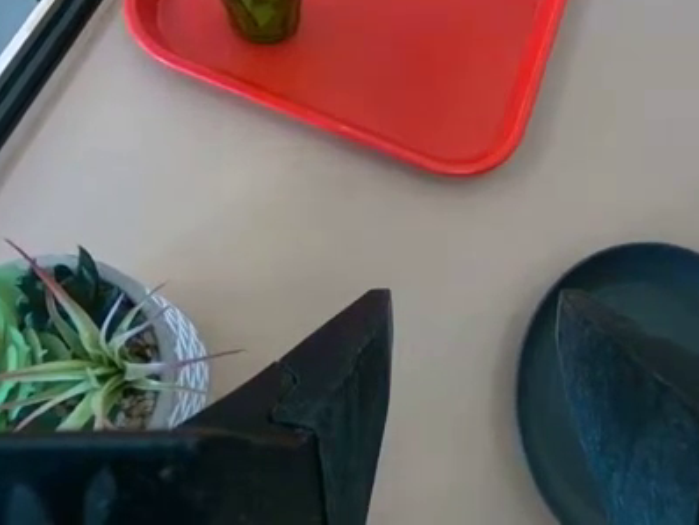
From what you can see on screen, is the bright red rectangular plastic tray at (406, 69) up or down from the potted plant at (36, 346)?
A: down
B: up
B
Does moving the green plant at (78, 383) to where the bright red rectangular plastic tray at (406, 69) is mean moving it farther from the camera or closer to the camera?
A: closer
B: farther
B
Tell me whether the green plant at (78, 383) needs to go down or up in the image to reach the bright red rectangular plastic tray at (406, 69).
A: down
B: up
B
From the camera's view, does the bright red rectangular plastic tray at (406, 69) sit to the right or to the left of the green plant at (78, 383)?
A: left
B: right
B
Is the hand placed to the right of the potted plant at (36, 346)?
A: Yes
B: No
A
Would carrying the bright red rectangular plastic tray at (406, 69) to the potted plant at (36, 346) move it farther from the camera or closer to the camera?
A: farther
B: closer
B
